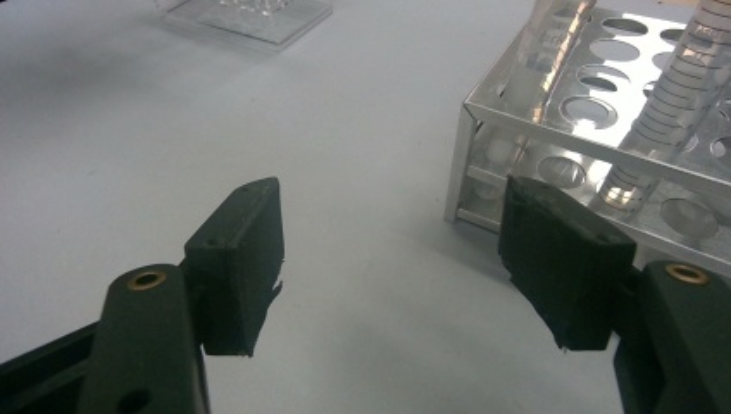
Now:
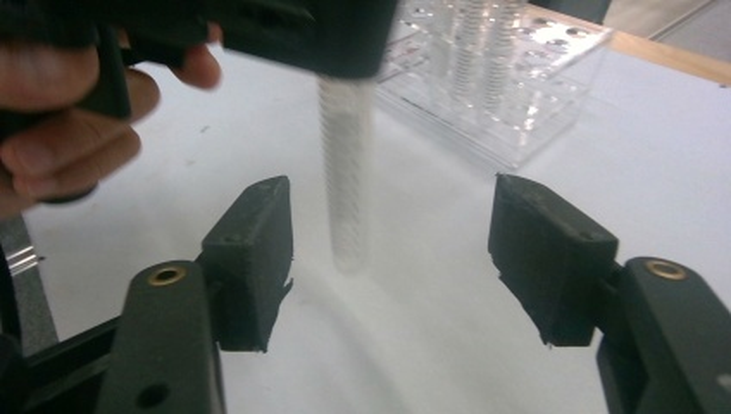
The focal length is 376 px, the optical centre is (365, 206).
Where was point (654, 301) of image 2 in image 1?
on the gripper
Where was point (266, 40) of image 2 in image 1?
moved
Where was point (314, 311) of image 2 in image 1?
[102, 175]
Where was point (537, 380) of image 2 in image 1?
[276, 170]
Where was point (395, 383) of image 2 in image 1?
[167, 199]
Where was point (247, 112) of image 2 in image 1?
[37, 56]
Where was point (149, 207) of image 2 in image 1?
out of view
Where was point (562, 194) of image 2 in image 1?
[316, 58]
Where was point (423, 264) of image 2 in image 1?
[196, 126]
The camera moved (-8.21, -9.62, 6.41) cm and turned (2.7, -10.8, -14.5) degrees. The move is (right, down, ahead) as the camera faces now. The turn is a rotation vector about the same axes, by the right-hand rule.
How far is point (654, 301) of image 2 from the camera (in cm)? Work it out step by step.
Same point in image 1: it moves with the camera, so can't triangulate
Estimated depth: about 6.2 cm
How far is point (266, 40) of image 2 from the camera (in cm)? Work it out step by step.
Same point in image 1: it moved, so can't triangulate
Estimated depth: about 8.7 cm
